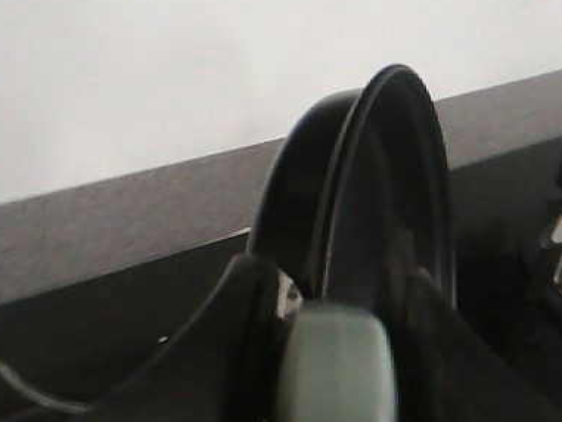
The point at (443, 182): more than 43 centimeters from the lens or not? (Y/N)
N
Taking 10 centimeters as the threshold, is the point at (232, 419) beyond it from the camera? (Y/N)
N
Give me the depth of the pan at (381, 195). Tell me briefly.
From where the picture was taken, the pan at (381, 195) is about 24.0 centimeters away.
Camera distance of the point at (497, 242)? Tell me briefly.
Measured from the camera, the point at (497, 242) is 57.1 centimeters away.
